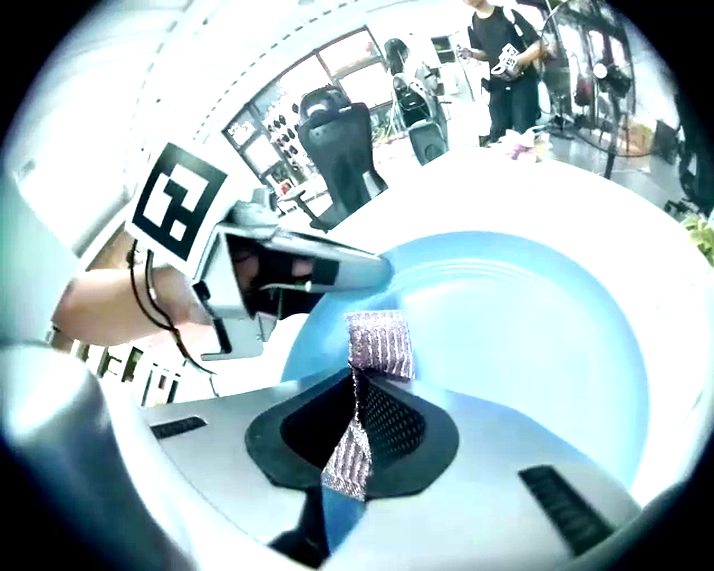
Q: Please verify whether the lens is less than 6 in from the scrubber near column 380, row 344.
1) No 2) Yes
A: 2) Yes
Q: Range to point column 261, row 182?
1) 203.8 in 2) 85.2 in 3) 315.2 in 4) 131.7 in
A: 4) 131.7 in
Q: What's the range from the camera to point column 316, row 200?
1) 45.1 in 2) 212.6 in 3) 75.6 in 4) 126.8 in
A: 4) 126.8 in
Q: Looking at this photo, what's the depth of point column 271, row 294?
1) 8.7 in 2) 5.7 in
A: 2) 5.7 in
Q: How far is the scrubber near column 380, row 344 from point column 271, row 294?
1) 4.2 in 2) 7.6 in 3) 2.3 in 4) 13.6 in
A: 1) 4.2 in
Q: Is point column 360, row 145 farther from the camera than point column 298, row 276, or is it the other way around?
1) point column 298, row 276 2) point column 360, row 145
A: 2) point column 360, row 145
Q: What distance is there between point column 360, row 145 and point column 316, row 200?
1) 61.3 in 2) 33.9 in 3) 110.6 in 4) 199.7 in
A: 3) 110.6 in
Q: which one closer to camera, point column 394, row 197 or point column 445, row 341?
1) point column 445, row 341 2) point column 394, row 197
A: 1) point column 445, row 341
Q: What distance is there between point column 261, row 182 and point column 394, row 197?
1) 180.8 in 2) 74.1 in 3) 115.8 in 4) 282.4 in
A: 1) 180.8 in
